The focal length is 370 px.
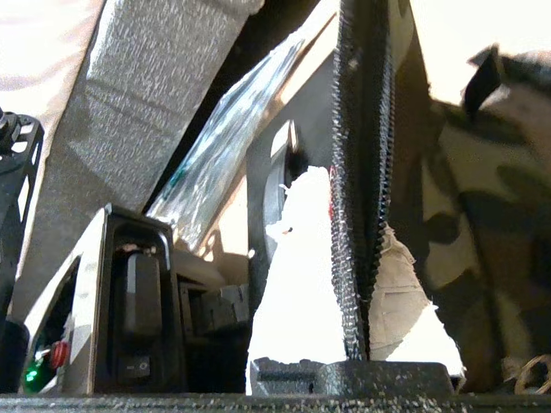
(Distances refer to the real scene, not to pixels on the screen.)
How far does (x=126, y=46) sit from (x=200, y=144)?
0.239 metres

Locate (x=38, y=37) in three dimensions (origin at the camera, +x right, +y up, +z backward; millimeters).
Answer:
(-394, 282, -646)

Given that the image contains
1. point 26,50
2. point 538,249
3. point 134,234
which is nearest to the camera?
point 538,249

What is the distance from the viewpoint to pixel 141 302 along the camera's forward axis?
1.234ft

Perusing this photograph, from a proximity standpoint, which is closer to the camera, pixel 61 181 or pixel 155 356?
pixel 155 356

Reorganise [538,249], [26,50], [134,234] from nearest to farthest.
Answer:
[538,249] → [134,234] → [26,50]

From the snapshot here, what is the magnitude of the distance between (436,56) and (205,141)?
20.34 inches

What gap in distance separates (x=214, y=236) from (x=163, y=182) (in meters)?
0.253

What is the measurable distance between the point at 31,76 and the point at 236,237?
47.3cm

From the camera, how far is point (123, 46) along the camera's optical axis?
26.62 inches

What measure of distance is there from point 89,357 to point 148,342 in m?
0.053

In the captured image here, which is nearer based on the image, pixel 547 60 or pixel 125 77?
pixel 547 60

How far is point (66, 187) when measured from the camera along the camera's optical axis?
2.761ft

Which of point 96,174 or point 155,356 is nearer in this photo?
point 155,356

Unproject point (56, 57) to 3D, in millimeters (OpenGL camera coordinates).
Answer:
(-381, 261, -675)

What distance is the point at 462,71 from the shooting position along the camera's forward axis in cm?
40.1

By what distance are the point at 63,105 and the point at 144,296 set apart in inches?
21.41

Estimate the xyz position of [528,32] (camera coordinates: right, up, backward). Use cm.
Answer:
(25.1, 17.3, -34.9)

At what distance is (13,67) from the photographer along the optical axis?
0.672m

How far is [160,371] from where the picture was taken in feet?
1.183

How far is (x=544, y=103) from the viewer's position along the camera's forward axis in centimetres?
31.8

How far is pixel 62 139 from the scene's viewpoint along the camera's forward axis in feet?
2.520

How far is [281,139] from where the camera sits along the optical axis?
328 mm
